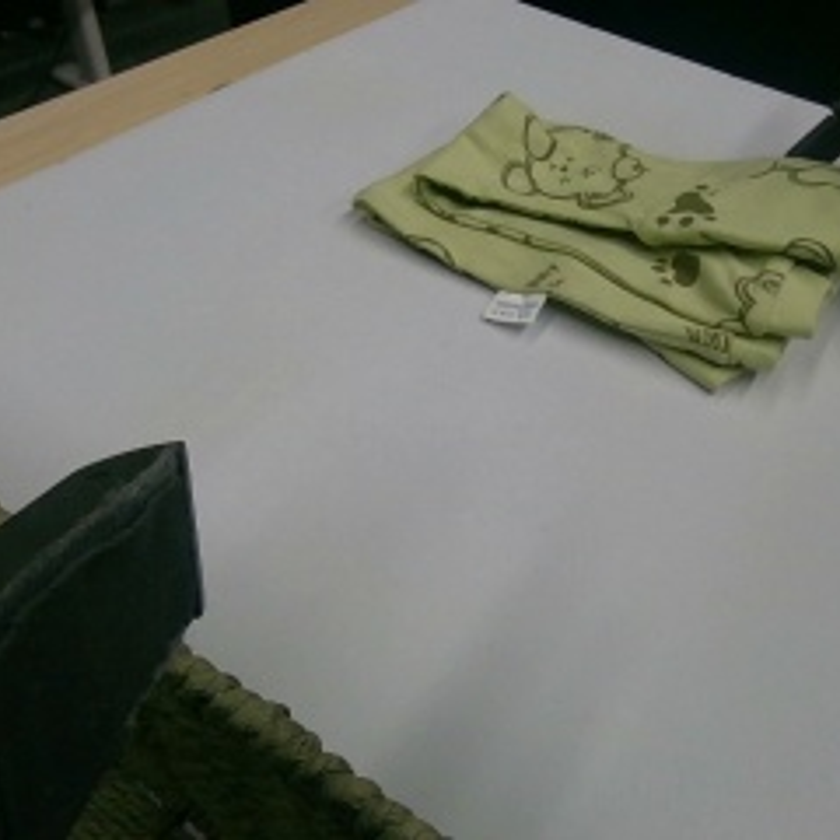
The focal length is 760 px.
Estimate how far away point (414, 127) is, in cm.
47.4
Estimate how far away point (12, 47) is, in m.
1.847
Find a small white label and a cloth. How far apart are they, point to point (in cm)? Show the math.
Small white label: pixel (516, 306), depth ≈ 36.0 cm
Cloth: pixel (694, 253), depth ≈ 37.5 cm
Gap in the image plane ≈ 9.3 cm
Depth gap = 37.5 - 36.0 = 1.5 cm
Total distance = √(gap in the image plane² + depth gap²) = √(9.3² + 1.5²) = 9.4 cm
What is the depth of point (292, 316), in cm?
34.8
